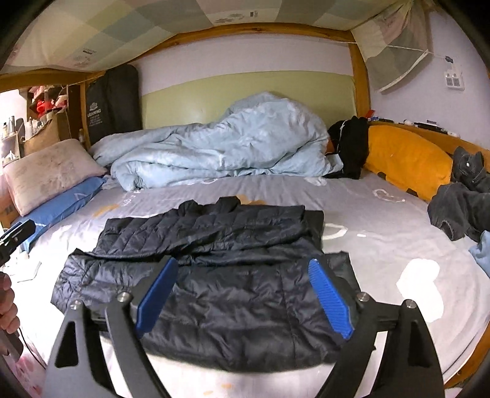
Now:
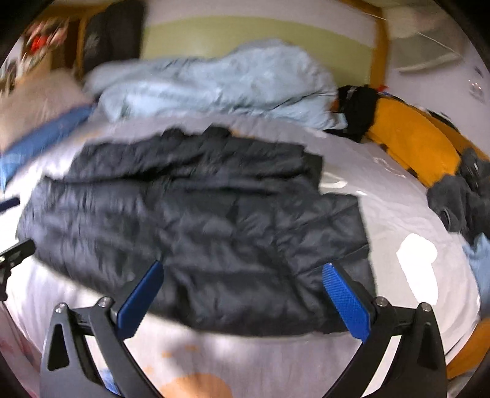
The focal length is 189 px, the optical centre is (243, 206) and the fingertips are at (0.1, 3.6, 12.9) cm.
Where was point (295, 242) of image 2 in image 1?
[299, 299]
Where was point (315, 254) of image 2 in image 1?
[315, 307]
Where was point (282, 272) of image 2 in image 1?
[290, 323]
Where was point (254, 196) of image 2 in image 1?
[264, 266]
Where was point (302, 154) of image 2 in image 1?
[302, 217]
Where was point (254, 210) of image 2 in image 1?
[265, 279]
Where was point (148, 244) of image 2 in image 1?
[186, 314]
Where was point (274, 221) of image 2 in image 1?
[281, 285]
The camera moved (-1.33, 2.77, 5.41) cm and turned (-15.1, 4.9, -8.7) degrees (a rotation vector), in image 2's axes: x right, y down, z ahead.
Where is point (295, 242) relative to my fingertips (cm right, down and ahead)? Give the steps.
Match in image 1: (299, 299)
Lens distortion: too large to triangulate
Depth by eye: about 16.1 cm
Right of the camera: about 4.5 cm
Down from the camera: about 3.2 cm
Offset = (right, down, depth) - fingertips = (4.5, 3.2, 16.1) - (0.1, 3.6, 12.9) = (4.4, -0.4, 3.2) cm
If I closed now, would that point be between the fingertips? no
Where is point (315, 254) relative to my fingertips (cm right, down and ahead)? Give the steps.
Match in image 1: (315, 307)
Lens distortion: too large to triangulate
Depth by eye: about 15.0 cm
Right of the camera: about 6.1 cm
Down from the camera: about 4.1 cm
Offset = (right, down, depth) - fingertips = (6.1, 4.1, 15.0) - (0.1, 3.6, 12.9) = (6.0, 0.5, 2.1) cm
If I closed now, would that point be between the fingertips? no
